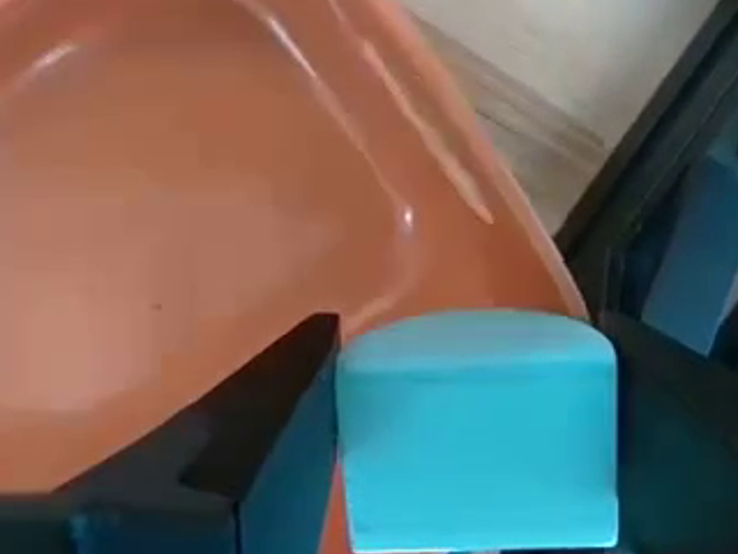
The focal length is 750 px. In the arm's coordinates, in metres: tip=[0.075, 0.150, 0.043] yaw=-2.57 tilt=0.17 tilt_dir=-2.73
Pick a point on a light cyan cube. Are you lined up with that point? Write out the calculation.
Light cyan cube: pixel (480, 405)
Where the gripper would land: (466, 351)
Gap right in the picture ≈ -0.002 m
Gap up in the picture ≈ 0.002 m
Picture right, in the arm's axes = (cos(yaw), sin(yaw)) = (cos(-2.57), sin(-2.57)) = (-0.841, -0.541)
Picture up, in the arm's axes = (-sin(yaw), cos(yaw)) = (0.541, -0.841)
Move = gap right * picture right + gap up * picture up = -0.002 * (-0.841, -0.541) + 0.002 * (0.541, -0.841) = (0.003, -0.001) m
New position = tip + move = (0.075, 0.150) + (0.003, -0.001) = (0.078, 0.149) m
Distance to move = sqrt(0.003^2 + (-0.001)^2) = 0.003 m
Lined up (within 0.02 m)? 0.003 < 0.02, so yes
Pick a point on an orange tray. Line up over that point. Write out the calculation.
Orange tray: pixel (61, 238)
Where the gripper would land: (466, 351)
Gap right in the picture ≈ -0.068 m
Gap up in the picture ≈ 0.000 m
Picture right, in the arm's axes = (cos(yaw), sin(yaw)) = (cos(-2.57), sin(-2.57)) = (-0.841, -0.541)
Picture up, in the arm's axes = (-sin(yaw), cos(yaw)) = (0.541, -0.841)
Move = gap right * picture right + gap up * picture up = -0.068 * (-0.841, -0.541) + 0.000 * (0.541, -0.841) = (0.057, 0.037) m
New position = tip + move = (0.075, 0.150) + (0.057, 0.037) = (0.132, 0.187) m
Distance to move = sqrt(0.057^2 + 0.037^2) = 0.068 m
Already lined up (within 0.02 m)? 0.068 >= 0.02, so no
